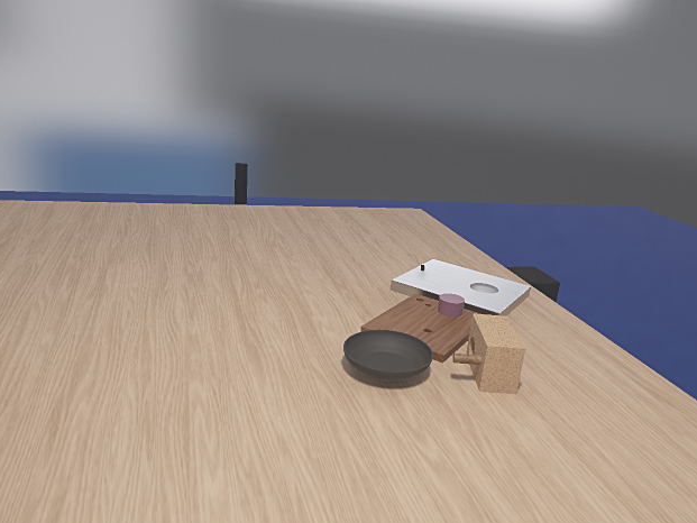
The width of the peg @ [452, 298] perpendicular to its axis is 0.028m.
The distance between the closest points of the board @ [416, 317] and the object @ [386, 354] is 0.010m.
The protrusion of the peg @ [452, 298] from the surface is 0.016m.
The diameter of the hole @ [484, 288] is 0.035m.
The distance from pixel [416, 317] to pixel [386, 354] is 0.088m.
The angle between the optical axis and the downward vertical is 71°.
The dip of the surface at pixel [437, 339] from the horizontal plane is 0°.
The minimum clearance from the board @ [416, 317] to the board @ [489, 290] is 0.006m.
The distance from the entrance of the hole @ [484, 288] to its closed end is 0.003m.
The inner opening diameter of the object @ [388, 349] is 0.078m.
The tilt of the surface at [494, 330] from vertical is 90°.
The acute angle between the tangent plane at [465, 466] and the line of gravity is 90°.
